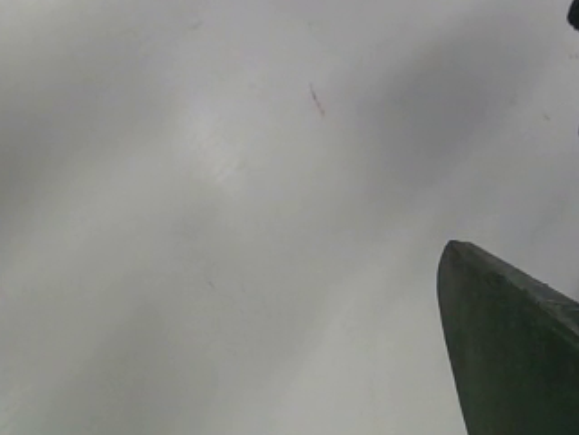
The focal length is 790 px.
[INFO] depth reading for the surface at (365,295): 36.3 cm
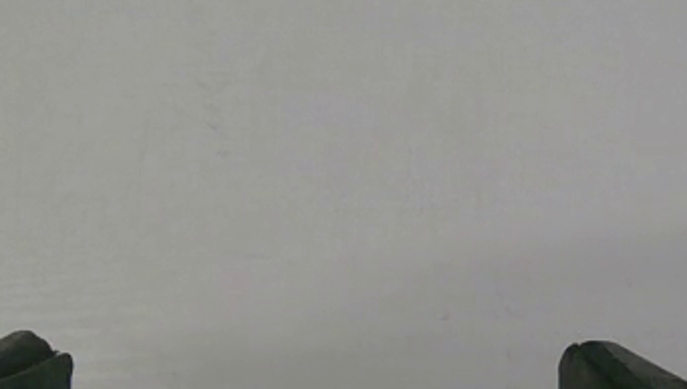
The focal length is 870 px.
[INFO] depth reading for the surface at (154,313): 20.9 cm
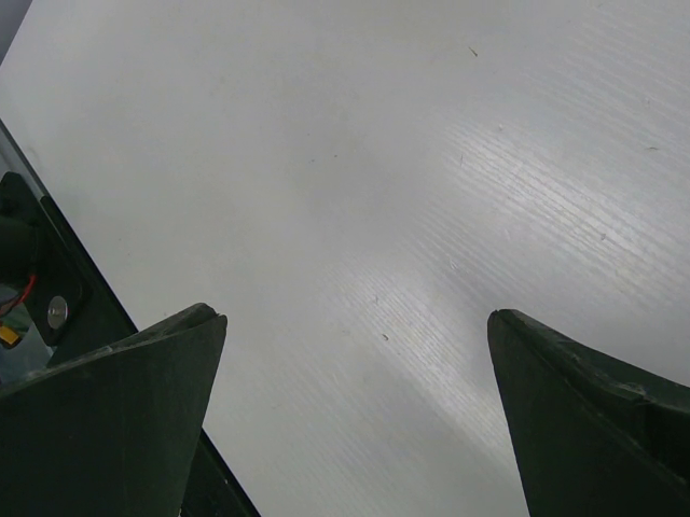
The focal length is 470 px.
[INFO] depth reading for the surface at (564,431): 9.3 cm
